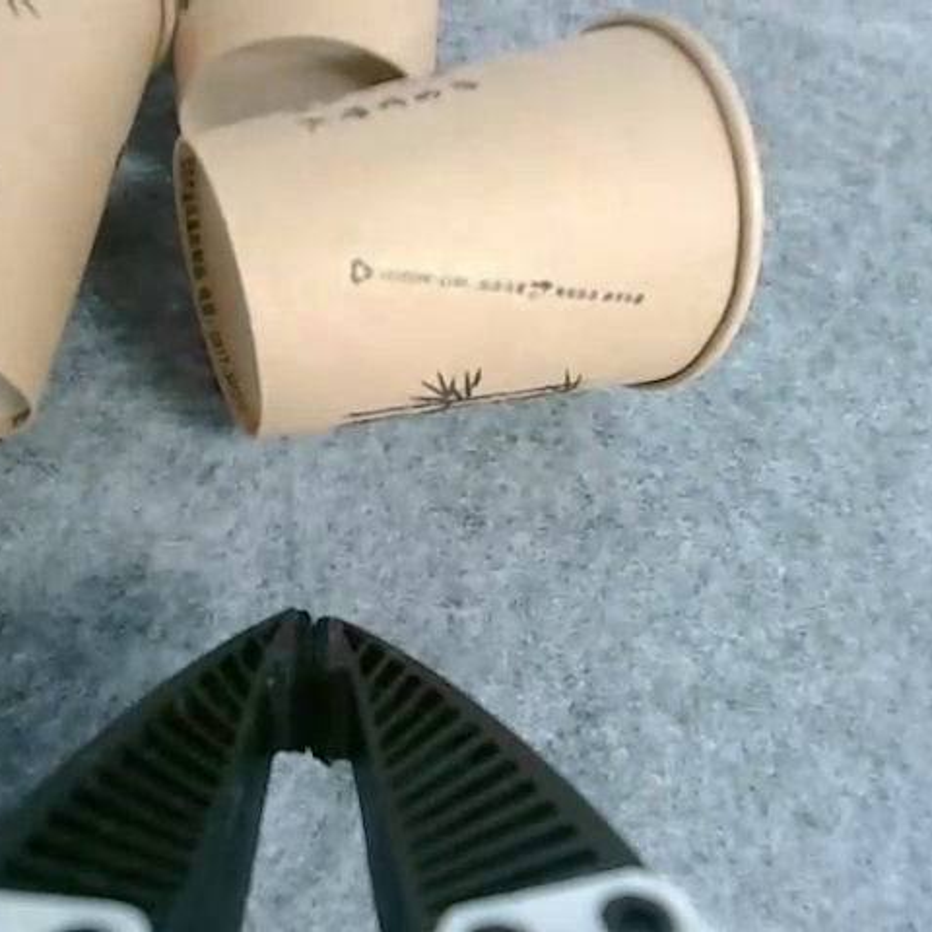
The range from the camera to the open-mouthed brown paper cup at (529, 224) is 14.1 cm.
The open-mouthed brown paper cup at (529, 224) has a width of 5.7 cm.
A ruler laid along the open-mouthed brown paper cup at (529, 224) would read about 10.9 cm.
